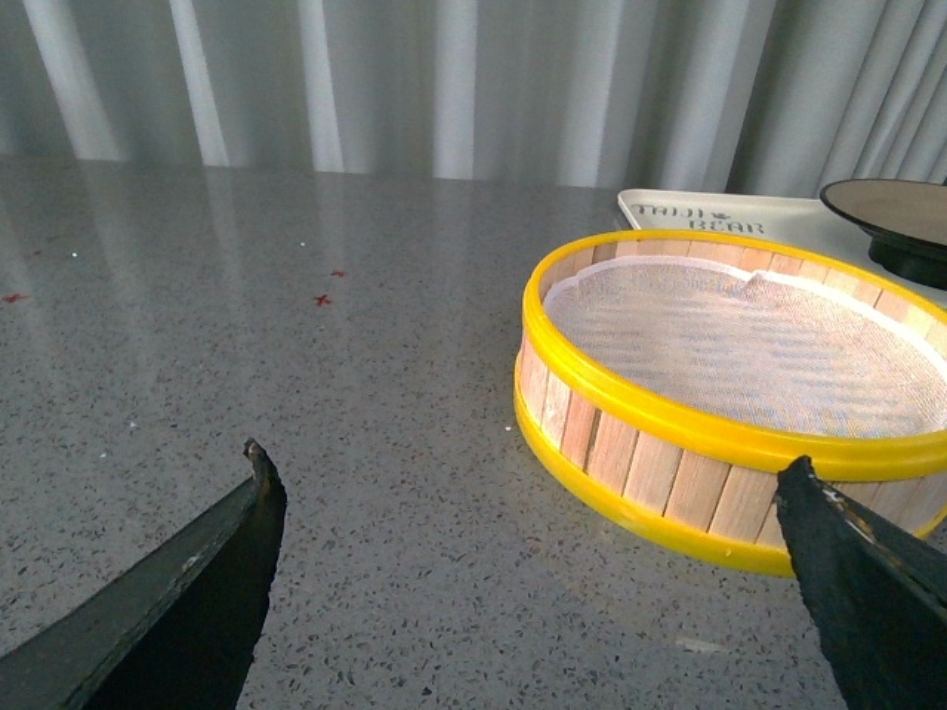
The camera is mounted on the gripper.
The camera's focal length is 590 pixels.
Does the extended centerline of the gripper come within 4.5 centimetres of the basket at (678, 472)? no
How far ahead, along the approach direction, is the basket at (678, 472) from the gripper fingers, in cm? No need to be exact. 10
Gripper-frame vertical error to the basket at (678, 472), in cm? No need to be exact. down by 8
